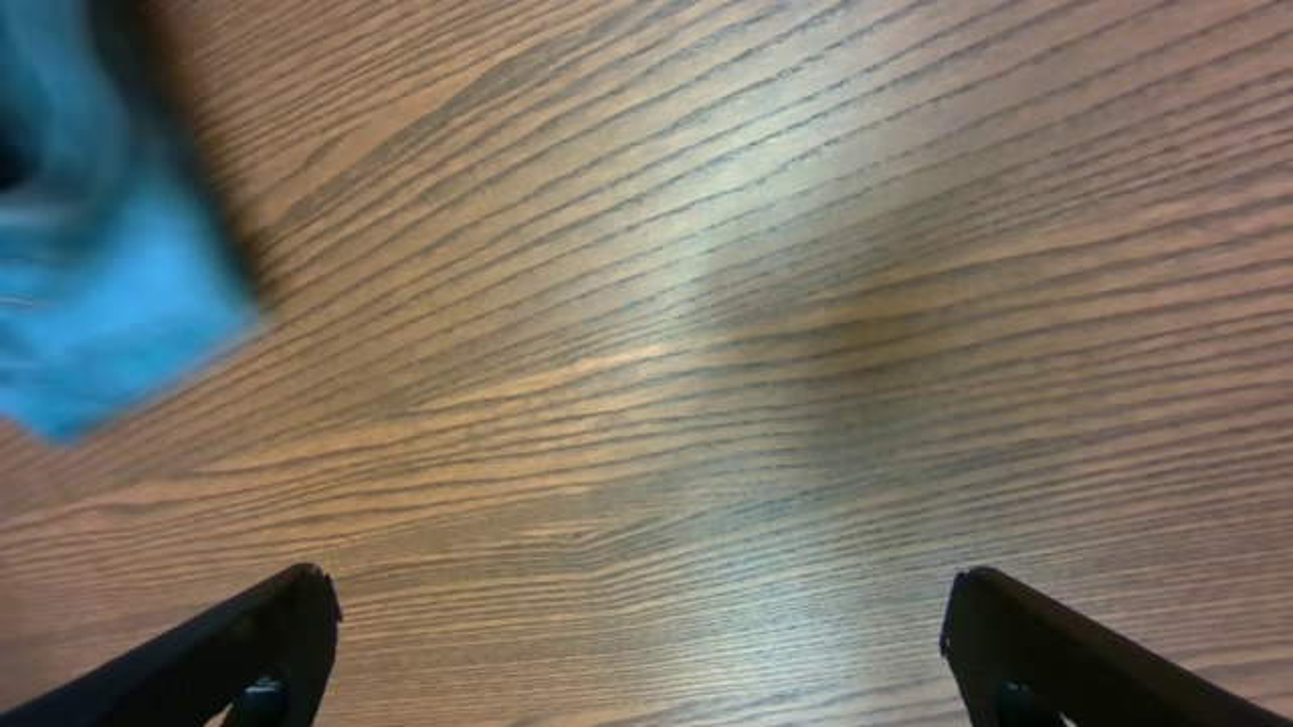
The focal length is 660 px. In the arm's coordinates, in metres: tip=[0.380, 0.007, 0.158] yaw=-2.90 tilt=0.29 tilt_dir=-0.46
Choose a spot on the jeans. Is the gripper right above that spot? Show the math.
Jeans: pixel (91, 263)
Going straight down, the gripper lands at: (739, 349)
Error right in the picture ≈ -0.275 m
Error up in the picture ≈ 0.030 m
Picture right, in the arm's axes = (cos(yaw), sin(yaw)) = (cos(-2.90), sin(-2.90)) = (-0.971, -0.239)
Picture up, in the arm's axes = (-sin(yaw), cos(yaw)) = (0.239, -0.971)
Move = error right × picture right + error up × picture up = -0.275 × (-0.971, -0.239) + 0.030 × (0.239, -0.971) = (0.274, 0.037) m
Goal = tip + move = (0.380, 0.007) + (0.274, 0.037) = (0.654, 0.044) m
Distance to move = √(0.274² + 0.037²) = 0.276 m
Lined up (within 0.02 m)? 0.276 ≥ 0.02, so no
